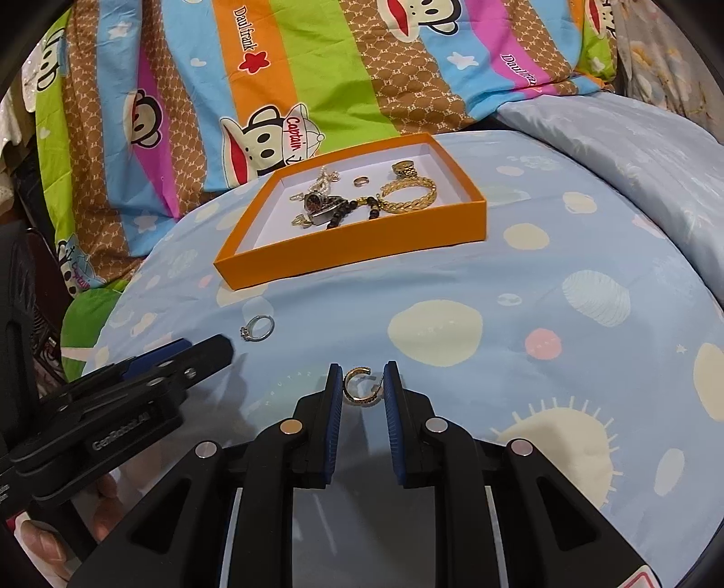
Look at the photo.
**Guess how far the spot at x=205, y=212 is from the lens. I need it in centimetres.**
Somewhere near 40.4 cm.

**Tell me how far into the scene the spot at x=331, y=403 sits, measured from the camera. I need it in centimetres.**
I'd say 9.0 cm.

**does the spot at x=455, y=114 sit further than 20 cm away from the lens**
yep

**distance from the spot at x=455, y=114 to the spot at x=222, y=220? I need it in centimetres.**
About 41.4 cm apart.

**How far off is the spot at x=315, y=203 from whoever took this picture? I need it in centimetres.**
Depth: 26.4 cm.

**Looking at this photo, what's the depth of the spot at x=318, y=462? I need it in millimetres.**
The camera is 66 mm from the spot at x=318, y=462.

